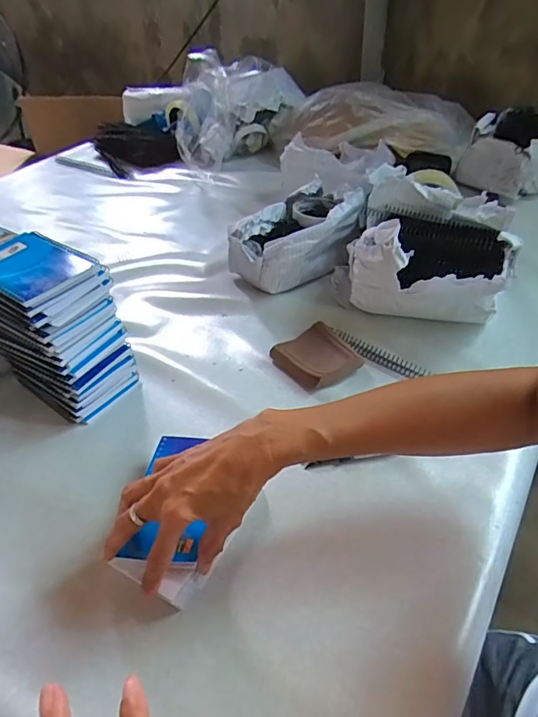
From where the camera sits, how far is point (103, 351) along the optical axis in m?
0.54

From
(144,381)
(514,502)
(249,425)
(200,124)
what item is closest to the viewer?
(249,425)

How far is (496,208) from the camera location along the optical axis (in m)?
0.61

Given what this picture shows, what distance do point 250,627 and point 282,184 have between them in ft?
2.66

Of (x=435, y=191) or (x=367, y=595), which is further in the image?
(x=435, y=191)

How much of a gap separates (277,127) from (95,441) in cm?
91.6

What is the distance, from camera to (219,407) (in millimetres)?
552

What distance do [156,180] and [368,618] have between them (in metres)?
1.01

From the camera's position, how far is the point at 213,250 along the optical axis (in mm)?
834

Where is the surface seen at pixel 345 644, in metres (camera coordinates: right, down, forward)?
(0.059, 0.218, 0.356)

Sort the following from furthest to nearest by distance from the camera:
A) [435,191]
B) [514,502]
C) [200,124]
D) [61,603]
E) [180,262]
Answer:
[200,124] → [180,262] → [435,191] → [514,502] → [61,603]

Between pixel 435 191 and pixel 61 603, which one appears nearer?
pixel 61 603

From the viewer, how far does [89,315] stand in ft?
1.62

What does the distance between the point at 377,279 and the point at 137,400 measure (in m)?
0.34

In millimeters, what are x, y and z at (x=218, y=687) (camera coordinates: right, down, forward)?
(-37, 240, 340)

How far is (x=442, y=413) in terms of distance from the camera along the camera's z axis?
351 mm

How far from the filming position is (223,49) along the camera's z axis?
174.0 cm

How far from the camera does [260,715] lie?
0.33 metres

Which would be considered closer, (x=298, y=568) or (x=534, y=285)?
(x=298, y=568)

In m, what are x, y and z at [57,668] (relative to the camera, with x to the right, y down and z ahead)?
(-0.162, 0.237, 0.356)

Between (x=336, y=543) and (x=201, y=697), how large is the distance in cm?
15.5

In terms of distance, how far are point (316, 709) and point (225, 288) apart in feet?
1.82

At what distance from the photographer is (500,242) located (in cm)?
58.2
